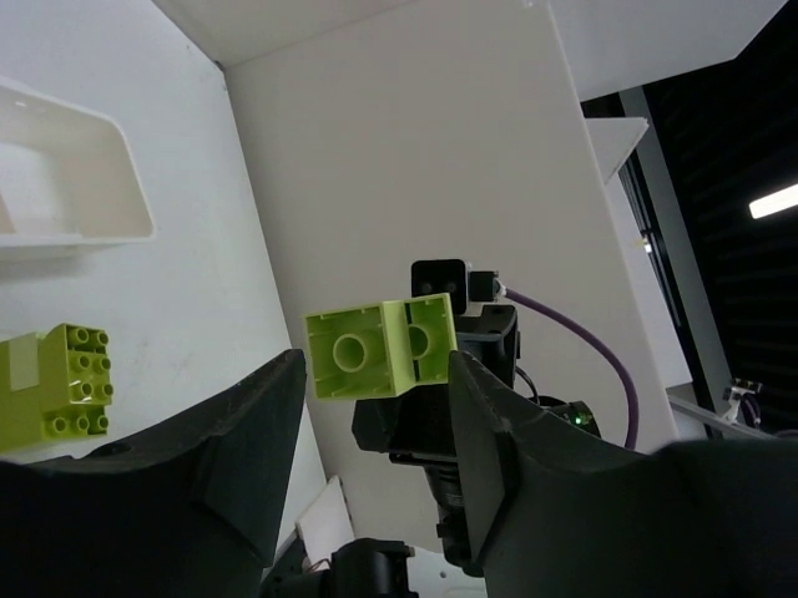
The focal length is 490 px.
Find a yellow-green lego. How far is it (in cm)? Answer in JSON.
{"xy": [54, 386], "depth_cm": 27.0}
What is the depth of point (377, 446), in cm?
26.5
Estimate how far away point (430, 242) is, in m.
0.794
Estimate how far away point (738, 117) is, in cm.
285.0
